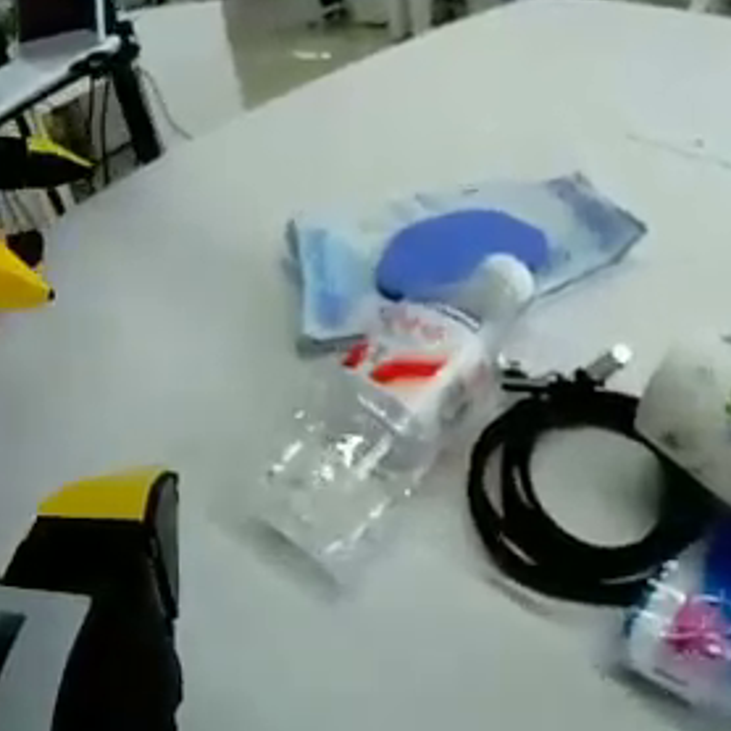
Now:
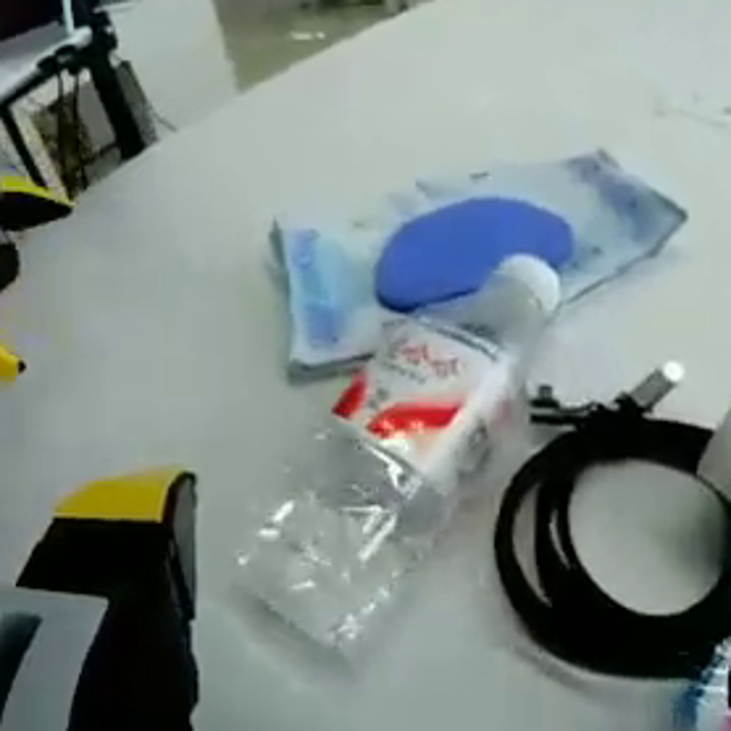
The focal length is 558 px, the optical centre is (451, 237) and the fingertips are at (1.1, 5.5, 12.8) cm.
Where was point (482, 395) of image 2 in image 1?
[463, 357]
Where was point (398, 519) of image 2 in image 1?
[387, 460]
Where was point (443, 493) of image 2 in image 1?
[426, 439]
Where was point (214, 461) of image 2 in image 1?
[224, 421]
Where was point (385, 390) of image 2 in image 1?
[384, 347]
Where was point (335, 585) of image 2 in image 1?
[330, 514]
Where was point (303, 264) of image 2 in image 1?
[314, 258]
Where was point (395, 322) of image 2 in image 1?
[391, 306]
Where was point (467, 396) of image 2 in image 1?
[451, 356]
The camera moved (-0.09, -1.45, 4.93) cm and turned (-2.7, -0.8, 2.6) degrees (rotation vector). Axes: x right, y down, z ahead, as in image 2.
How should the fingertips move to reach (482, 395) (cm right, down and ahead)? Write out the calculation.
Same point in image 1: (463, 357)
Lens distortion: small
With the camera's turn undone = (463, 357) rotated by (2.7, 0.8, -2.6) degrees = (475, 329)
Shift in y = 329 - 395 = -66 px
Pixels from centre = 329 - 237 = 92 px
Depth = (focal length × move down - pixels from centre × move ahead) / shift = (558 × (-1.45) - 92 × 4.93) / (-66) = (-809.1 - 453.56) / (-66) = -1262.66 / (-66) = 19.1 cm
Right of the camera ≈ 1.1 cm
Down from the camera ≈ 5.6 cm
Offset = (right, down, depth) - fingertips = (1.1, 5.6, 19.1) - (1.1, 5.5, 12.8) = (0.0, 0.1, 6.3) cm
Would closing now pinch that exact spot? no
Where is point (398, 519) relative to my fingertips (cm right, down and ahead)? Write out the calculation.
Same point in image 1: (387, 460)
Lens distortion: too large to triangulate
Depth ≈ 15.8 cm
Right of the camera ≈ -1.7 cm
Down from the camera ≈ 8.8 cm
Offset = (right, down, depth) - fingertips = (-1.7, 8.8, 15.8) - (1.1, 5.5, 12.8) = (-2.8, 3.3, 3.0) cm
Would closing now pinch that exact spot? no
